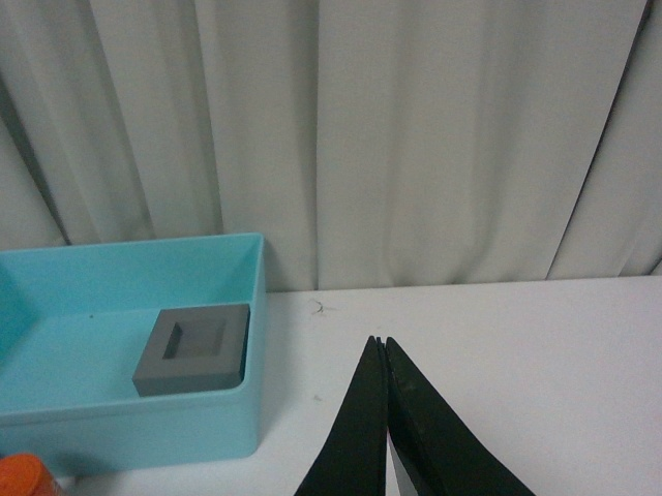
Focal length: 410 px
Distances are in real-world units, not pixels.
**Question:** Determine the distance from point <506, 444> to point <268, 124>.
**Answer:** ~39.1 cm

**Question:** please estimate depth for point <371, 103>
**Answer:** Around 41.1 cm.

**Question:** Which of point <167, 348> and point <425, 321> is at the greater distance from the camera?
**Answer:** Point <425, 321> sits farther back.

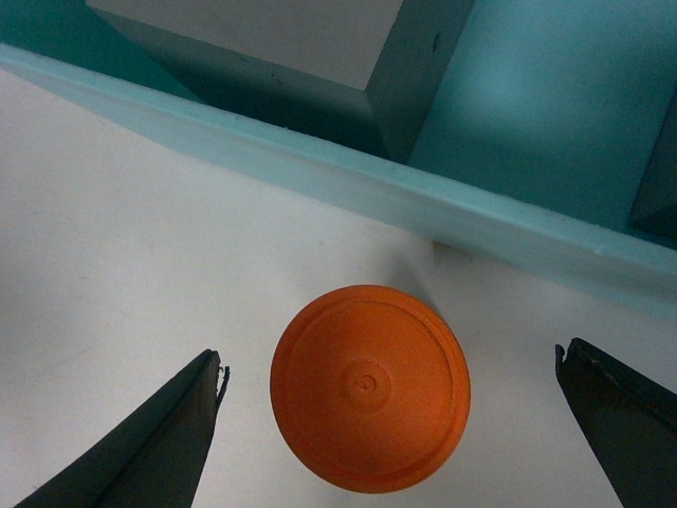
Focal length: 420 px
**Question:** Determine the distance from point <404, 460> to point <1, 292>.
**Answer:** ~23.3 cm

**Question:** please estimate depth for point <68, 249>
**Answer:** Around 21.5 cm.

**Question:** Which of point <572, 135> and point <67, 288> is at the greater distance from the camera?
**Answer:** Point <67, 288> sits farther back.

